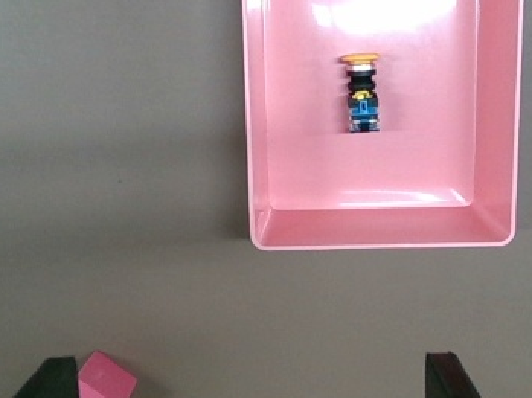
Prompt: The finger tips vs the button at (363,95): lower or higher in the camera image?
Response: lower

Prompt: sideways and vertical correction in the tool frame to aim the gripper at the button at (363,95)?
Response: right: 8.5cm, then up: 6.3cm

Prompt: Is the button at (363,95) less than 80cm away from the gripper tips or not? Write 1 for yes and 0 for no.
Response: 1

